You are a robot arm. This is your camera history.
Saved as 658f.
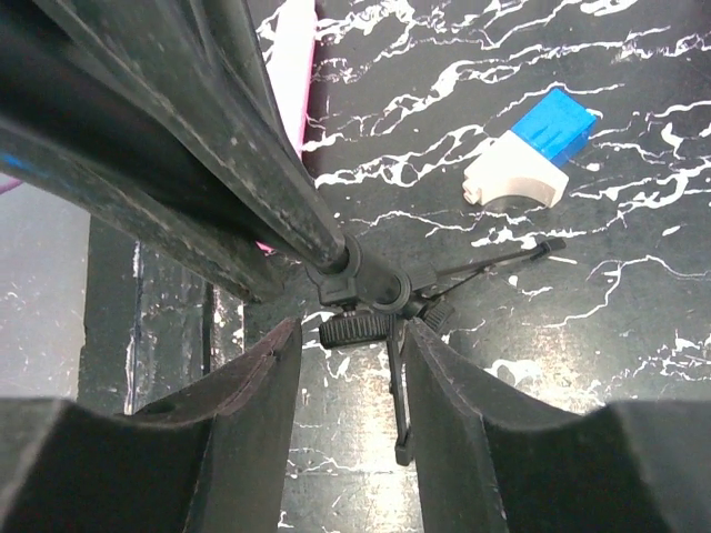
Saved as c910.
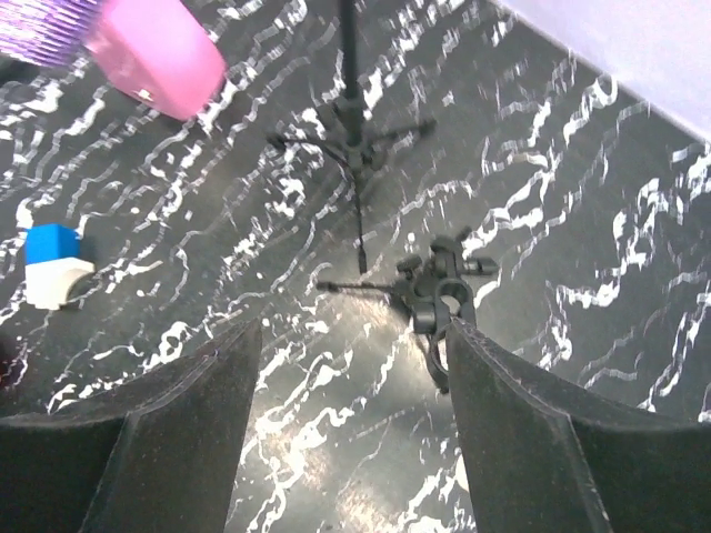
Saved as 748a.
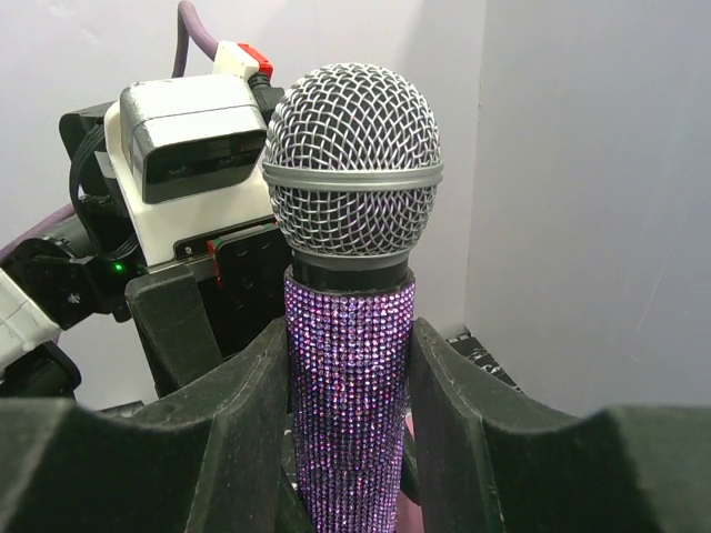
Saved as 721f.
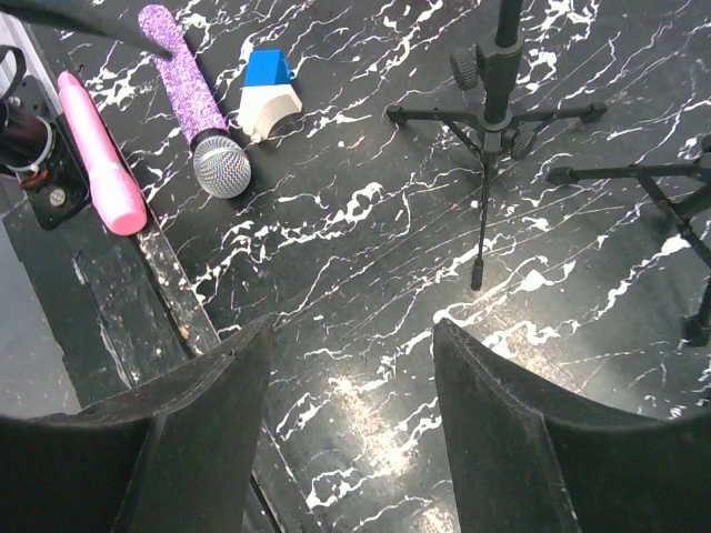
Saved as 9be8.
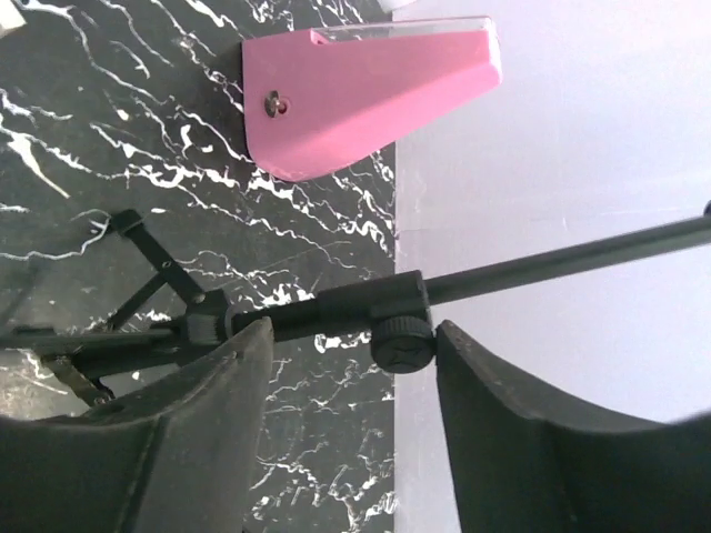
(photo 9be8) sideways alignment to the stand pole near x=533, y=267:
6.7 cm to the right
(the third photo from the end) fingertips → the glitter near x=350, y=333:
3.2 cm
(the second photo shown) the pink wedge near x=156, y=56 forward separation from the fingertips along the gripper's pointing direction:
33.1 cm
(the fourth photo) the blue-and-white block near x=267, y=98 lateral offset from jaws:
8.1 cm to the left
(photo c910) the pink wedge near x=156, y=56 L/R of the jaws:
Left
